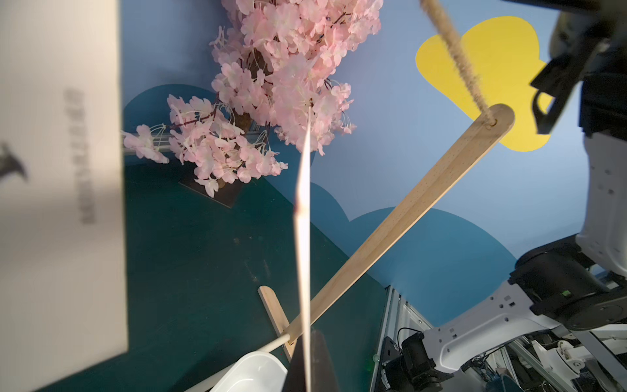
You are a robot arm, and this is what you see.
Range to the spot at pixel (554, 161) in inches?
approx. 19.8 in
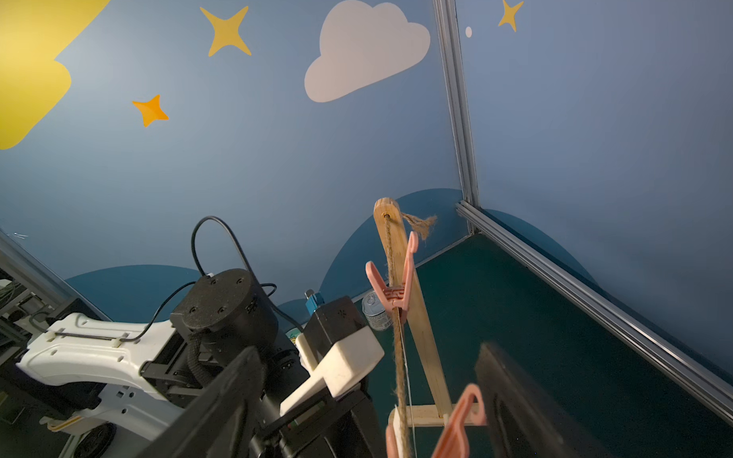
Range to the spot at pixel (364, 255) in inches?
approx. 31.4 in
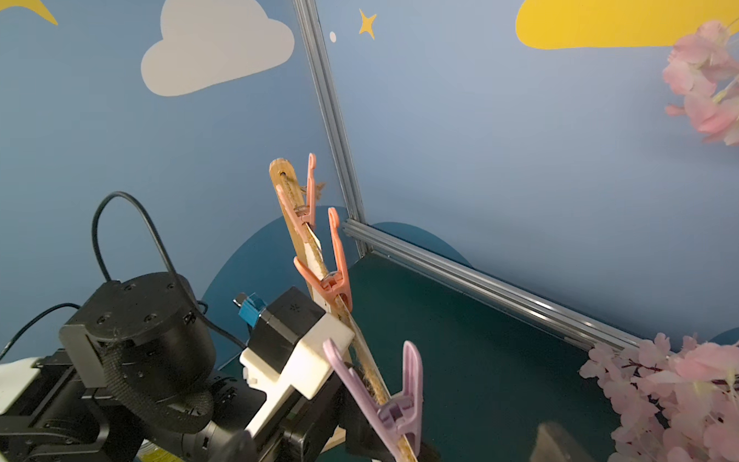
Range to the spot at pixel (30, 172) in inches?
approx. 23.2 in
